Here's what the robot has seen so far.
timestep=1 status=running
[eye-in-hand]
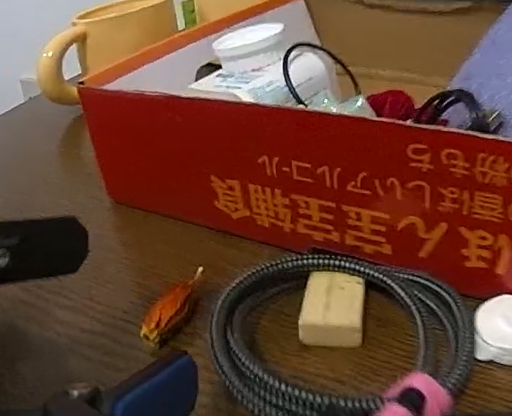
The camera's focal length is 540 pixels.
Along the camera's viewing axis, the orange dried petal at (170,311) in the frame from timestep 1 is 200mm out.
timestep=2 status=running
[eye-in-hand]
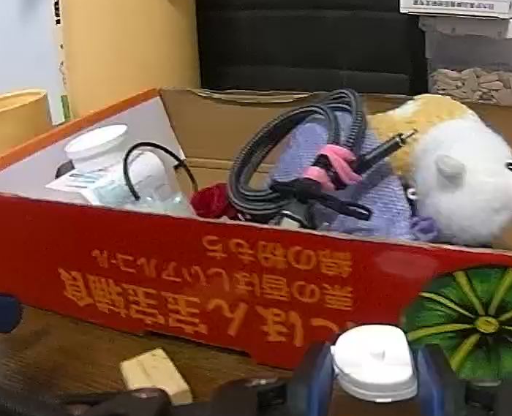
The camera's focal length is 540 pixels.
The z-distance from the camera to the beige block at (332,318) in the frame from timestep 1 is 182mm.
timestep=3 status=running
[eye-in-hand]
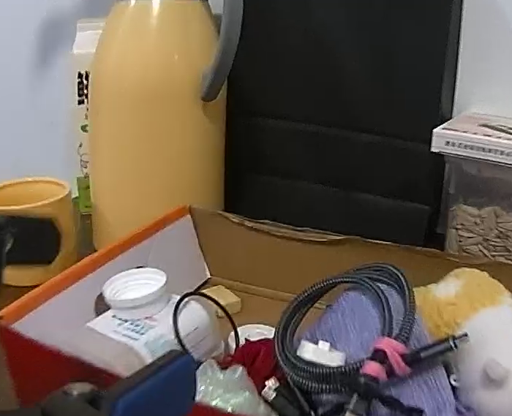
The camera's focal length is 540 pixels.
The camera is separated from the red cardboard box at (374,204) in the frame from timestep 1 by 192mm.
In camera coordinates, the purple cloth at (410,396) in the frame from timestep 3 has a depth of 250mm.
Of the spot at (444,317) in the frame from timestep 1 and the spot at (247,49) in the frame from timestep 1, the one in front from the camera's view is the spot at (444,317) in the frame from timestep 1.
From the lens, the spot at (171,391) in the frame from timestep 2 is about 203mm away.
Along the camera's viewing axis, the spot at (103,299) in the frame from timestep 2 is 251mm out.
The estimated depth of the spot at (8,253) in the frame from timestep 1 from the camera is 143mm.
